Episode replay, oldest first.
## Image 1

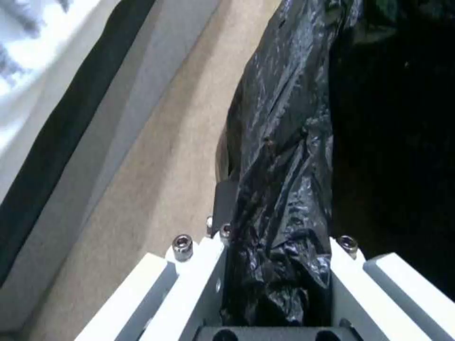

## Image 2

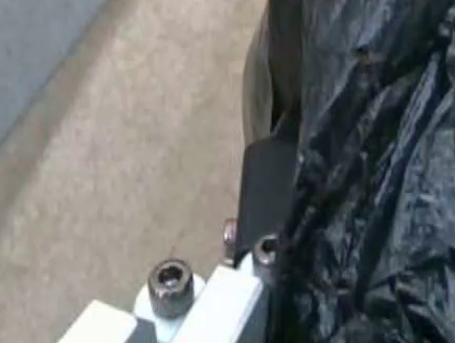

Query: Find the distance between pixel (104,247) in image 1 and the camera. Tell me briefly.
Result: Close to 48.4 centimeters.
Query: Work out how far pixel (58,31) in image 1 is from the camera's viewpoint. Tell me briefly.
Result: The camera is 22.1 centimeters from pixel (58,31) in image 1.
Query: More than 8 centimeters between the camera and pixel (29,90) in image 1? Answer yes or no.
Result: Yes.
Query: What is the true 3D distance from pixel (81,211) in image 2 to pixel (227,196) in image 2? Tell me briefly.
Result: Approximately 13.0 centimeters.
